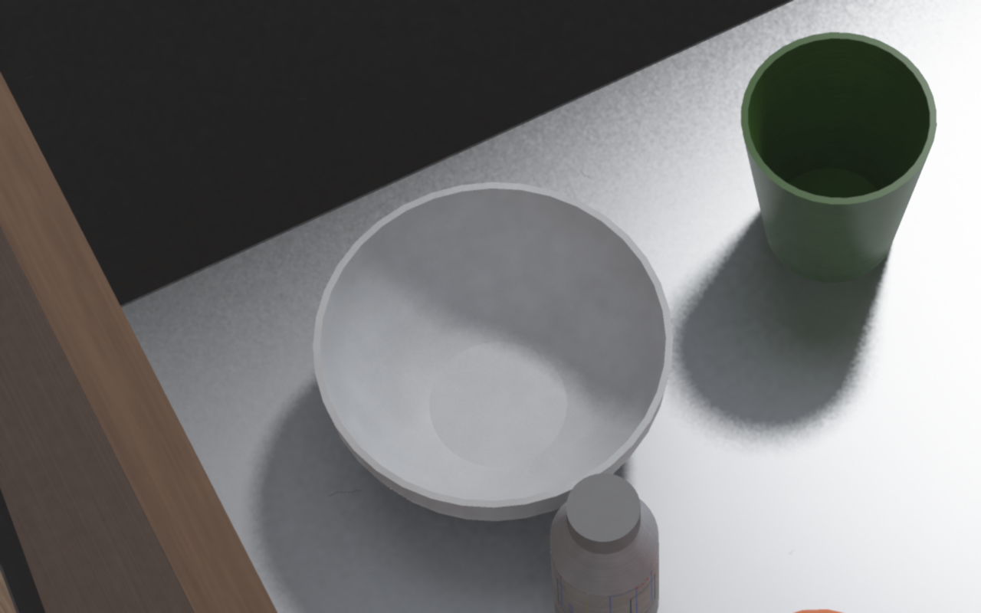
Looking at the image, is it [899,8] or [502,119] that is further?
[502,119]

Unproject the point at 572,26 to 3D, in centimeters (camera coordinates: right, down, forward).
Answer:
(4.3, -14.7, 215.8)

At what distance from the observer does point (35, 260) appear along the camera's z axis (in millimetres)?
1166

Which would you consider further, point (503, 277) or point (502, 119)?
point (502, 119)

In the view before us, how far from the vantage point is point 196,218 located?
2142 mm

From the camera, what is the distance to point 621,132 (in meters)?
1.843

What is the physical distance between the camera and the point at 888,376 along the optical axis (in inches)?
70.27

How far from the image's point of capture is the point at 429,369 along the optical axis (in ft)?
5.869

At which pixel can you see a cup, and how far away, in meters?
[836,147], 1.813 meters

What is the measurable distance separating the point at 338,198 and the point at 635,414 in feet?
1.582

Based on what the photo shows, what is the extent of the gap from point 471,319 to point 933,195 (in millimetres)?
214

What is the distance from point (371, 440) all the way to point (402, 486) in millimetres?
59

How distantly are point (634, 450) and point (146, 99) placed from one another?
16.18 inches

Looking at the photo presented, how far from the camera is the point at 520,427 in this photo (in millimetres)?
1776

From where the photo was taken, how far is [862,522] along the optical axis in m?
1.755

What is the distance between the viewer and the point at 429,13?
207.6cm

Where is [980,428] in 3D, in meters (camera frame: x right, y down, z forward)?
(0.211, 0.053, 1.772)

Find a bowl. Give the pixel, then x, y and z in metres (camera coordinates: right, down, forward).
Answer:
(493, 349), at (0.001, 0.019, 1.793)

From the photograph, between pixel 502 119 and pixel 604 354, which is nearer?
pixel 604 354
